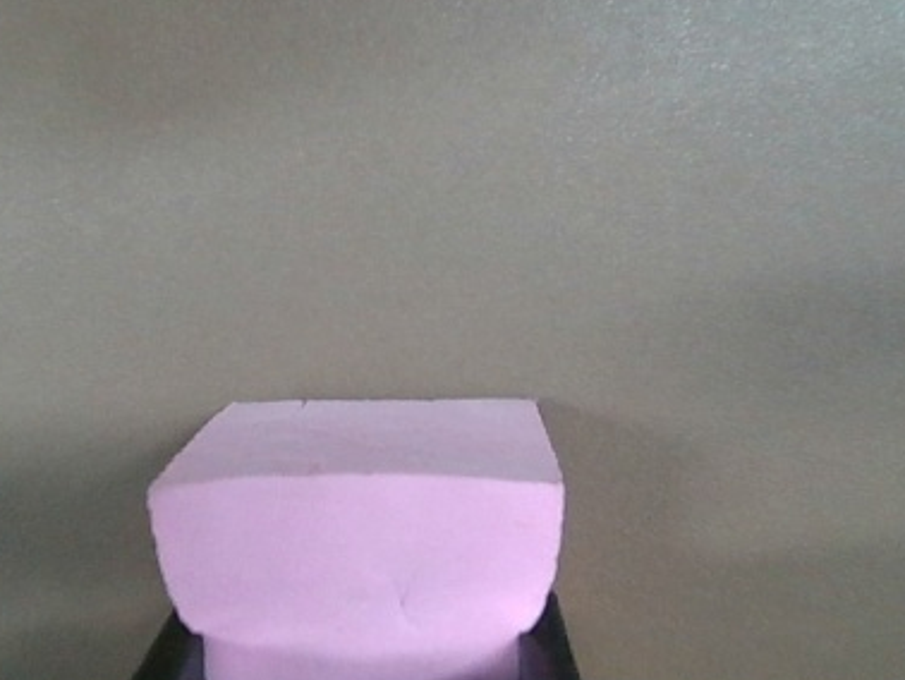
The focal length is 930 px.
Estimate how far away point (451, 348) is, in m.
0.200
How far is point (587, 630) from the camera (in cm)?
20.2
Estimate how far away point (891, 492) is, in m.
0.197
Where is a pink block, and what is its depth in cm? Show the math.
Location: (357, 551)
Edges: (190, 627), (530, 627)
Span in the image = 530 - 190 = 340 px
True span: about 5.2 cm
Distance from the camera = focal length * true span / span in the image = 930 * 5.2 / 340 = 14.2 cm
